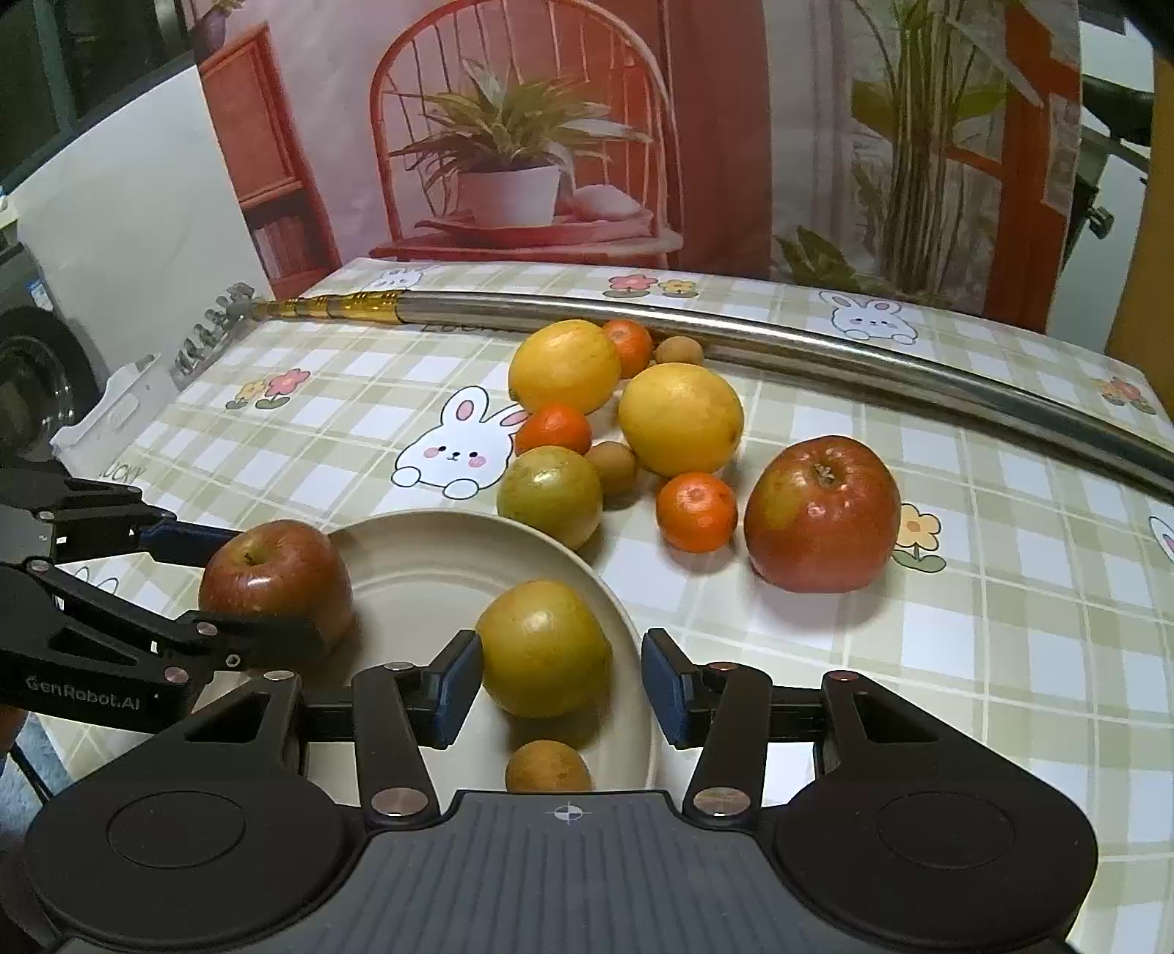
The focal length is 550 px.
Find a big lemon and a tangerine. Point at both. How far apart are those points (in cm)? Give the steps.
Big lemon: at (679, 412), depth ≈ 24.0 cm
Tangerine: at (695, 505), depth ≈ 22.8 cm
Difference across the image ≈ 4.2 cm
Depth difference = 24.0 - 22.8 = 1.2 cm
Straight-line distance = sqrt(difference across the image^2 + depth difference^2) = sqrt(4.2^2 + 1.2^2) = 4.4 cm
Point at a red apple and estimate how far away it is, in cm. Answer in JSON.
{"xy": [825, 505], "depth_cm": 18.3}
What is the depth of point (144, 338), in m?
1.126
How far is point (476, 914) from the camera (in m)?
0.041
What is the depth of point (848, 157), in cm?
45.7
